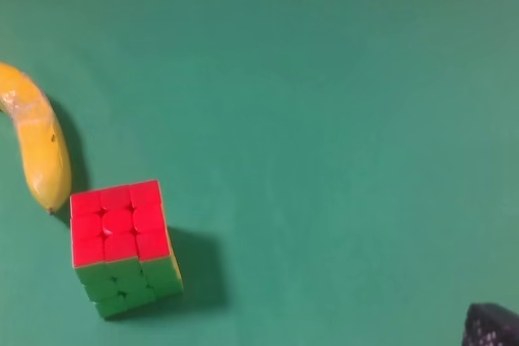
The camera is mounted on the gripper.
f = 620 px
For a 100 mm opening, is the cube at [125, 265] narrow enough? Answer yes or no.
Answer: Yes
Tell me the distance between the camera and the cube at [125, 265]. No need to be exact. Tell me briefly.
Answer: 370 mm from the camera.
